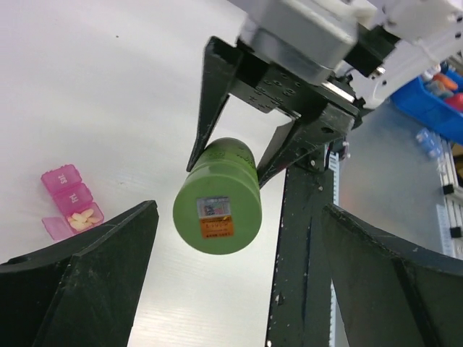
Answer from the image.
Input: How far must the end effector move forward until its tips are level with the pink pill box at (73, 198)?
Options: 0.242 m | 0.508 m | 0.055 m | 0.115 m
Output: 0.115 m
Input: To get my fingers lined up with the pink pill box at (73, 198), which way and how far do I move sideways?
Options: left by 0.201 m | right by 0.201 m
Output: left by 0.201 m
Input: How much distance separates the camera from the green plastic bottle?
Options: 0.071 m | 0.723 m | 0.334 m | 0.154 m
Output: 0.154 m
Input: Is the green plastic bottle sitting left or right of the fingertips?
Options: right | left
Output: left
